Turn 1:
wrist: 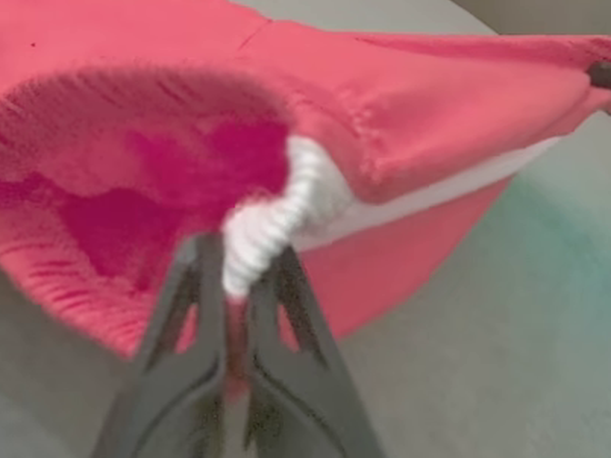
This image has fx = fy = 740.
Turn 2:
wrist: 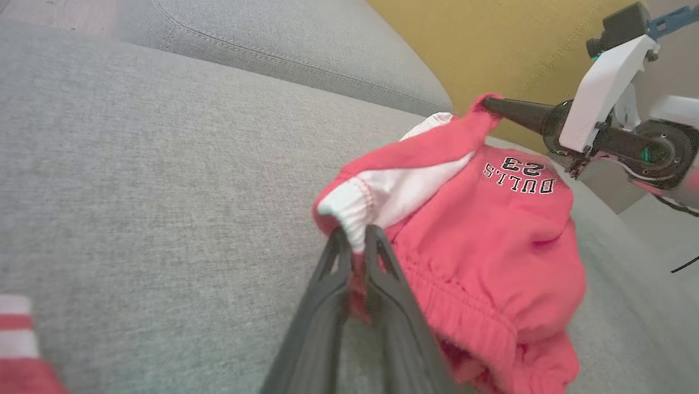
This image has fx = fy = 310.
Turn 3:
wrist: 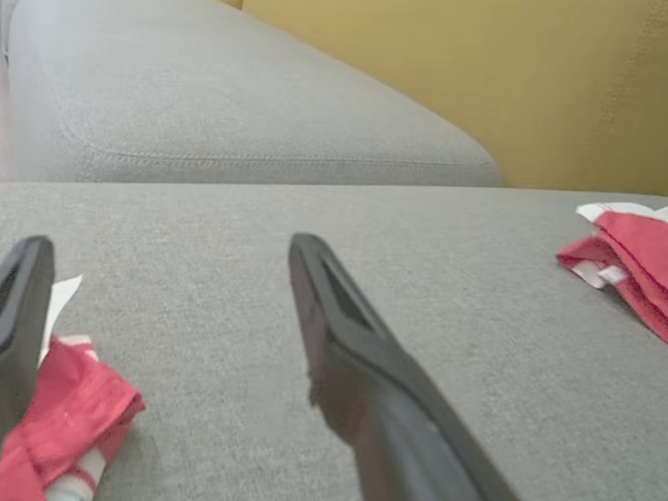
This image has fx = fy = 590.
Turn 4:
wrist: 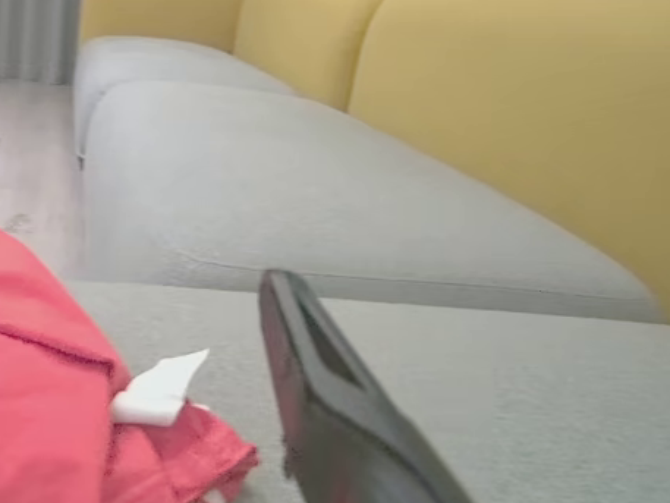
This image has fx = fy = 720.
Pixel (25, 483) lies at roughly 217 mm from the camera.
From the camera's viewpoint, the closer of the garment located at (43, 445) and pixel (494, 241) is the garment located at (43, 445).
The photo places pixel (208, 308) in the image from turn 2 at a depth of 101 mm.
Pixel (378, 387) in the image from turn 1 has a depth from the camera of 236 mm.
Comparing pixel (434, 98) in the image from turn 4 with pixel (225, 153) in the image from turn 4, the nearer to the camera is pixel (225, 153) in the image from turn 4.
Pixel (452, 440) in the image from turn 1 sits 242 mm from the camera.
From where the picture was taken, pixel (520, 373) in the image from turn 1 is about 288 mm away.
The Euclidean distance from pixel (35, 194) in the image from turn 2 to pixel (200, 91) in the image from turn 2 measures 112 mm.
